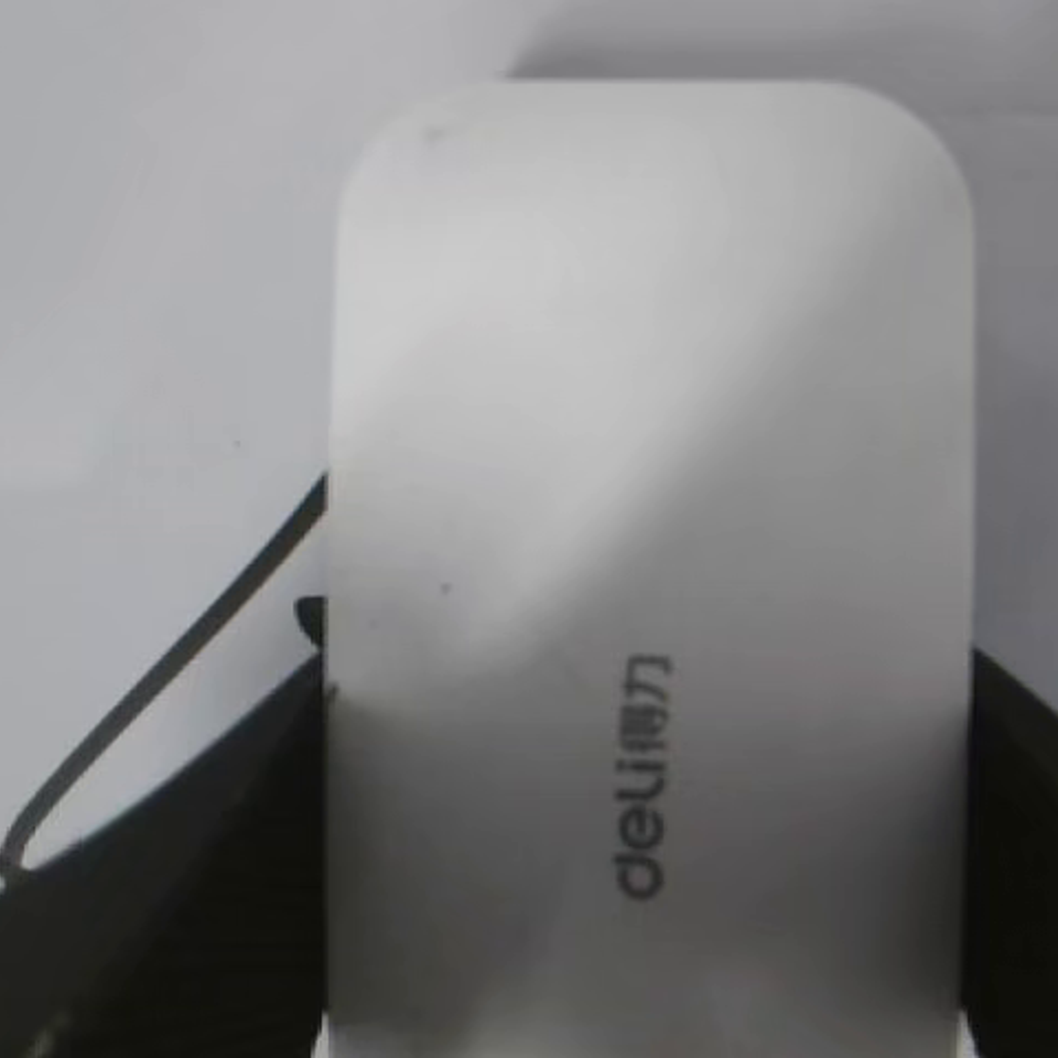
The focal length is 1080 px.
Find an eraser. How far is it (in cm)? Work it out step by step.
Position in the image: (646, 552)
Edges: (327, 569), (970, 569)
Size in pixels = 970 - 327 = 643 px
Physical size ~ 6.1 cm
Distance from the camera = focal length * physical size / size in pixels = 1080 * 6.1 / 643 = 10.2 cm
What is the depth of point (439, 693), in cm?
10.1
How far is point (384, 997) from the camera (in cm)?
10.1
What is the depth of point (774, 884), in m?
0.10
